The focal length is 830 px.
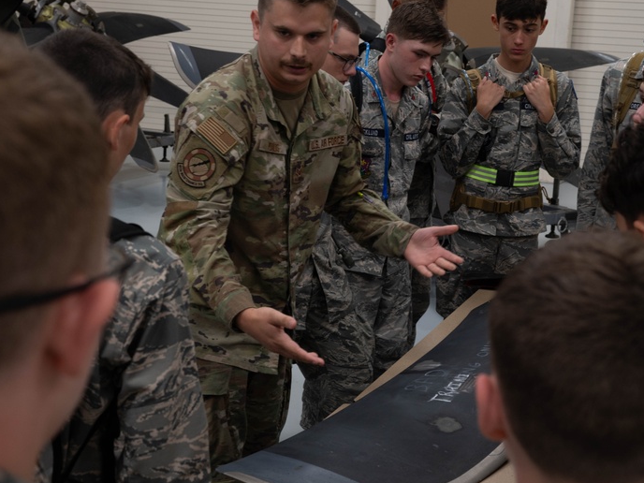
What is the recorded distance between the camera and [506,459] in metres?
1.85

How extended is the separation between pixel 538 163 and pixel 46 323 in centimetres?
323

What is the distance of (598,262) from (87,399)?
3.00ft

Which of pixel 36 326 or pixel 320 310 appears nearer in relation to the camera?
pixel 36 326

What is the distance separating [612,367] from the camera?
799 millimetres

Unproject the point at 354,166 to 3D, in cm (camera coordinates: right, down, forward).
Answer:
(10, -23, 251)

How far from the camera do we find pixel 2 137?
1.82ft

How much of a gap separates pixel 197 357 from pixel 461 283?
175 cm

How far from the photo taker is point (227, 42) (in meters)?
8.70

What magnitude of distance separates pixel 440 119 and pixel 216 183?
65.2 inches

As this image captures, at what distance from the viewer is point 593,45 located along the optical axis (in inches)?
298

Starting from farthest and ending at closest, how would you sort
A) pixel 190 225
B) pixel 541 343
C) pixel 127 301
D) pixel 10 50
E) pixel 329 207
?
pixel 329 207, pixel 190 225, pixel 127 301, pixel 541 343, pixel 10 50

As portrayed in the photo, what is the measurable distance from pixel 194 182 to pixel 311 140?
0.39 meters

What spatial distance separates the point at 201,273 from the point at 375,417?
547mm

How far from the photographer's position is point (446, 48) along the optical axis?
4.36 m

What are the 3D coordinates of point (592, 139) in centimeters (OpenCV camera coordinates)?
(126, -48, 376)

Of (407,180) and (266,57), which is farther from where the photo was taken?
(407,180)

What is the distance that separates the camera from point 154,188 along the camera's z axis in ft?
23.3

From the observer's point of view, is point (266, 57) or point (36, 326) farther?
point (266, 57)

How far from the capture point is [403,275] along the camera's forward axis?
336cm

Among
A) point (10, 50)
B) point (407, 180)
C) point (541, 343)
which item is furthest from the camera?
point (407, 180)

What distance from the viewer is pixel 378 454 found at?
5.96 feet

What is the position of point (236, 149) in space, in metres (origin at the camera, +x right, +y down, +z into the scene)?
(-0.22, -0.24, 2.17)
